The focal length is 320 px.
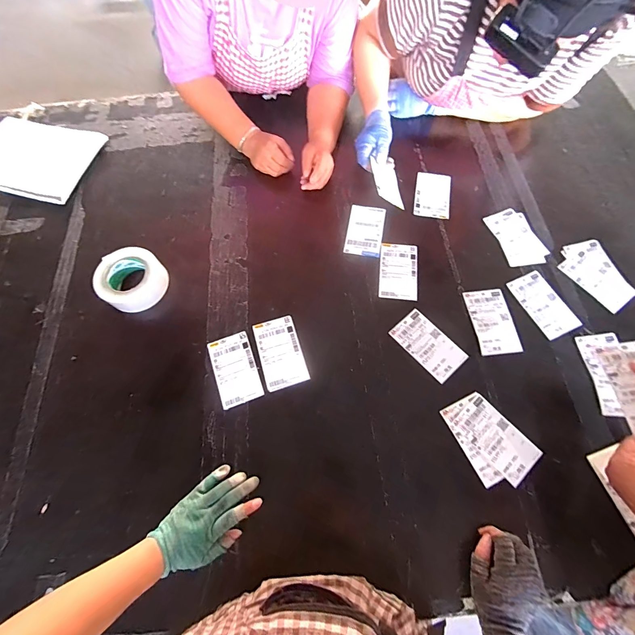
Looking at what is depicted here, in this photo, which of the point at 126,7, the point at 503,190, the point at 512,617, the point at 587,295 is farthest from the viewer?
the point at 126,7

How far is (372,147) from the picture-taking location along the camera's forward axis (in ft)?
2.440

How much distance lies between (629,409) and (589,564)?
0.263 m

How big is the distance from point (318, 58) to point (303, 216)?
414 millimetres

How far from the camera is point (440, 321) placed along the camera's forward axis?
64.6cm

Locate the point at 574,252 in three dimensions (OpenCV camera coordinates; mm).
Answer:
(582, -147, 723)

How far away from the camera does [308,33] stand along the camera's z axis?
28.50 inches

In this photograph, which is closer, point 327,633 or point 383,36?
point 327,633

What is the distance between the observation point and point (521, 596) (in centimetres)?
44.0

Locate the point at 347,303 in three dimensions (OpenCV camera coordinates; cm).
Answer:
(6.1, -2.8, 66.0)

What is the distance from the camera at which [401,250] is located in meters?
0.709

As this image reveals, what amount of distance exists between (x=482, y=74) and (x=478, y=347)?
0.599 metres

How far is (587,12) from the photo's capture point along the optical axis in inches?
17.07

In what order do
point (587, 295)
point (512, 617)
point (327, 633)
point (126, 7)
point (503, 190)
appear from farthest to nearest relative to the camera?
point (126, 7) → point (503, 190) → point (587, 295) → point (512, 617) → point (327, 633)

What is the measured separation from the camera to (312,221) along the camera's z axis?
0.741m

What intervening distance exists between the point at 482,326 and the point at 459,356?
86mm

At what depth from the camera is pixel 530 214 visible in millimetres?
757

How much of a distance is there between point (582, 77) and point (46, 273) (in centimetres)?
124.6

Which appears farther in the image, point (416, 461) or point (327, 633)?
point (416, 461)

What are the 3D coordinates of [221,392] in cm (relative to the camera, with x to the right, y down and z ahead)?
(-17.8, 13.8, 59.1)

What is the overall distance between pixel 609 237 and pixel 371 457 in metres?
0.757

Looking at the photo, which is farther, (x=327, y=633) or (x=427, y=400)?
(x=427, y=400)

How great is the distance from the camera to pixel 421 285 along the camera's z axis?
0.676 metres
